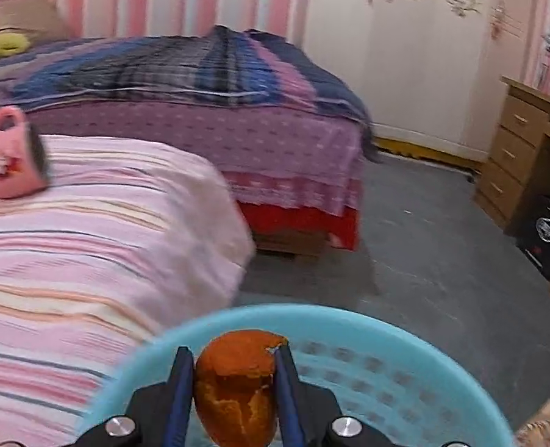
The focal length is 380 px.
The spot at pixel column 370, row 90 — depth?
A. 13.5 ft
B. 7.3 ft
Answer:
B.
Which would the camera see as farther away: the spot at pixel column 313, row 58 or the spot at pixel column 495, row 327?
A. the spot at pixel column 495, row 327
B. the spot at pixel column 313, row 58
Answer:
B.
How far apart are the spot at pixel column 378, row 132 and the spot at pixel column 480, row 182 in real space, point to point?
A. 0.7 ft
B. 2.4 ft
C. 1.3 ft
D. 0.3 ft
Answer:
B.
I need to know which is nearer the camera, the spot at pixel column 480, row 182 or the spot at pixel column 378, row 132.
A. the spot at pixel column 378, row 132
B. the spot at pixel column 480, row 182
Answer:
B.
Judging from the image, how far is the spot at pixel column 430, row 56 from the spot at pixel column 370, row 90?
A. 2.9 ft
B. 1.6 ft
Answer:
B.
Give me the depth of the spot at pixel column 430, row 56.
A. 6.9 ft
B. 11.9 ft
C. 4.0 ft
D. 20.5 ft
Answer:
A.
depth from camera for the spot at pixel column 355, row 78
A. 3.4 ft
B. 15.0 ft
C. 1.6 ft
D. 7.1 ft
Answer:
D.
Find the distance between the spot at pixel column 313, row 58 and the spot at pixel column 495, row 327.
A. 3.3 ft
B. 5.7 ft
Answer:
B.
